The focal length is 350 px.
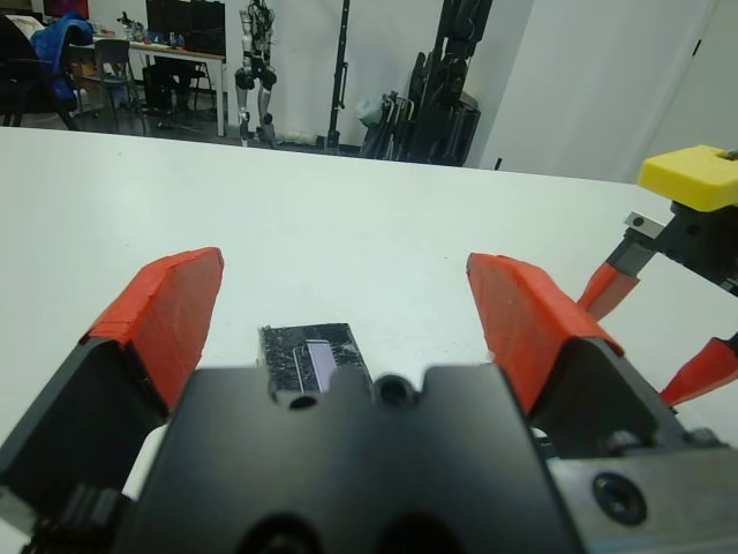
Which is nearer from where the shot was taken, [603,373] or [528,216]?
[603,373]

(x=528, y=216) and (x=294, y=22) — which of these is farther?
(x=294, y=22)

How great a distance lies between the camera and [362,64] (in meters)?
2.494

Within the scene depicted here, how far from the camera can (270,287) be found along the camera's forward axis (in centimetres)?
28.2

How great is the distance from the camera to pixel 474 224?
0.481 m

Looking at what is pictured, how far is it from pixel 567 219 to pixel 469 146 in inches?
71.30

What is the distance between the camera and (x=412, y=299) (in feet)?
0.991

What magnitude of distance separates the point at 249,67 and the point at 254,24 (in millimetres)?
217

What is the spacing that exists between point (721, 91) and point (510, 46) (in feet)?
3.445

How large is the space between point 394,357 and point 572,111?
94.17 inches

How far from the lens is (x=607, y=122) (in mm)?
1996

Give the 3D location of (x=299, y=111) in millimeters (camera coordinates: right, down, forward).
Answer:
(-368, -1382, 2668)

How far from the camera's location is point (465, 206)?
1.793ft

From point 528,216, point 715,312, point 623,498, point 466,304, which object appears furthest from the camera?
point 528,216

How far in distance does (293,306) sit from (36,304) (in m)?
0.169

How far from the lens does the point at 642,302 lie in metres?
0.370

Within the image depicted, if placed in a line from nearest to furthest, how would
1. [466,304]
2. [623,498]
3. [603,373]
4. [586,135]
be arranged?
[623,498] < [603,373] < [466,304] < [586,135]

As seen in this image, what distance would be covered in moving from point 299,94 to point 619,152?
2175 mm

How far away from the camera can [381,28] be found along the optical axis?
2387mm

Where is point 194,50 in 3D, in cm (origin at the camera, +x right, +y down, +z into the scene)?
(-113.2, -178.3, 255.0)

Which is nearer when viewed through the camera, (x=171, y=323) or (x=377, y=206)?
(x=171, y=323)

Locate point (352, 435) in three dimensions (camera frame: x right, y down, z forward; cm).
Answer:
(0.1, 2.1, 4.9)

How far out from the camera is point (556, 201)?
0.661 m
